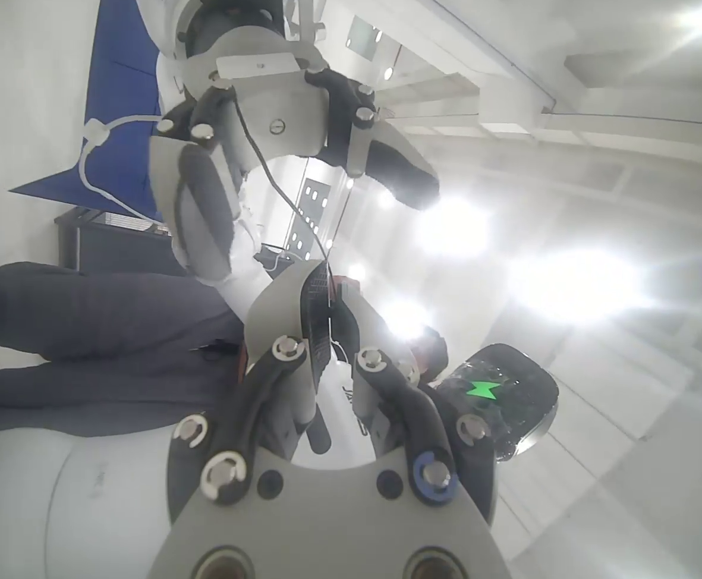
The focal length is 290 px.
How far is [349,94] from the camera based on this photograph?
5.39 inches

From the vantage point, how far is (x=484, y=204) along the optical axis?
222.10 inches

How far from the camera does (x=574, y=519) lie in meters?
3.979

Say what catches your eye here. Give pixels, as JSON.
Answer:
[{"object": "zip tie", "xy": [289, 206]}]

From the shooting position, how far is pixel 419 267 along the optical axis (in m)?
6.236

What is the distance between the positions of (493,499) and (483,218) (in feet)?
20.581

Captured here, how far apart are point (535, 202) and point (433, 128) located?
254.1 cm

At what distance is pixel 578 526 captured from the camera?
3920 millimetres

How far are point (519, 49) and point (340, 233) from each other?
5.196 m

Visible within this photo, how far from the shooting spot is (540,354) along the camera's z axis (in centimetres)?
485.9

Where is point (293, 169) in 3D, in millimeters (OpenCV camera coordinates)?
(-1530, -3188, 7453)

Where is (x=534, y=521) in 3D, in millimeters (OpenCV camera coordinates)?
(2937, 3714, 4420)

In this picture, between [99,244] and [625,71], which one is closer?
[99,244]

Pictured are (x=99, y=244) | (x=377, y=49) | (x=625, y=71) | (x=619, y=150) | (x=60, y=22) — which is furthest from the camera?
(x=377, y=49)

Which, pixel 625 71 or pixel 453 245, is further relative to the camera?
pixel 453 245

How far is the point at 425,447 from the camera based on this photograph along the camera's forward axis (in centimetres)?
6.6

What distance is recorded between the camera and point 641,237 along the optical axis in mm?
3912

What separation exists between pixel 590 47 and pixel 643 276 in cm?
330.7
